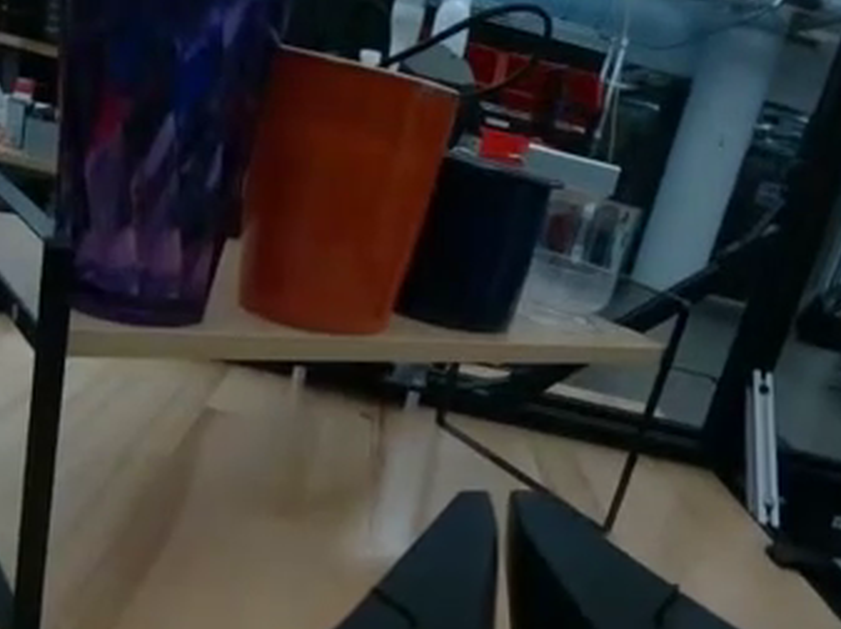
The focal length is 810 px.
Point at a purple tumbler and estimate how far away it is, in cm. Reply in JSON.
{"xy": [175, 3], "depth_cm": 27.9}
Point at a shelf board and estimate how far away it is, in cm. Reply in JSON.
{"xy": [233, 338], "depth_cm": 34.4}
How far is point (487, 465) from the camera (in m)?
0.67
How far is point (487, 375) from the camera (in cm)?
81.7
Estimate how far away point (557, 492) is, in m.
0.65
